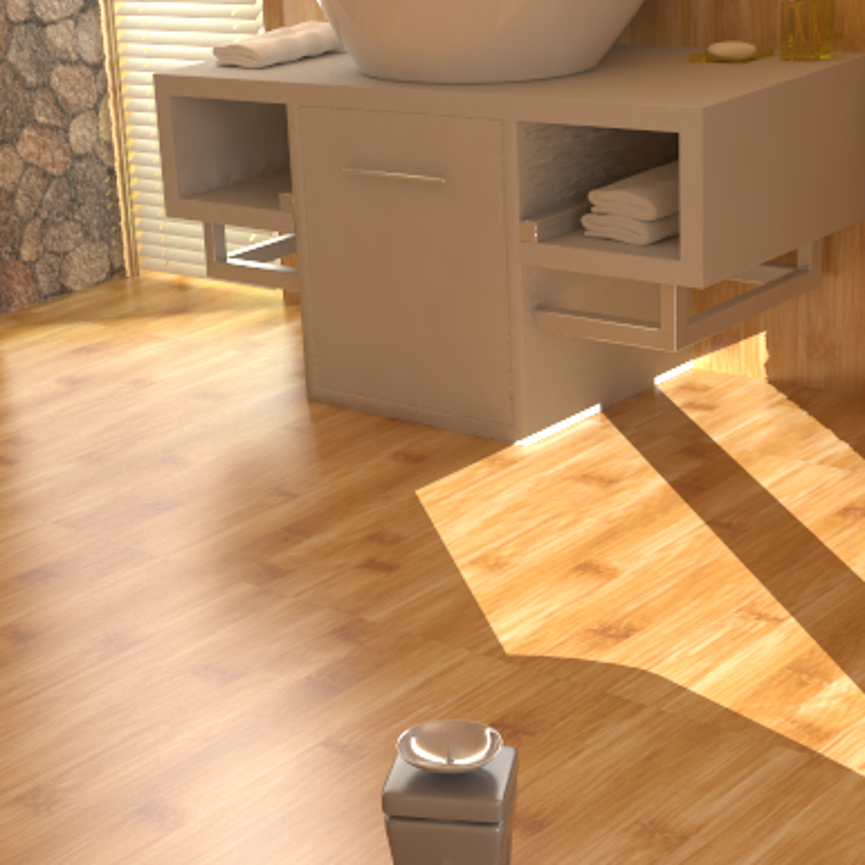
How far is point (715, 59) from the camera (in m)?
3.22
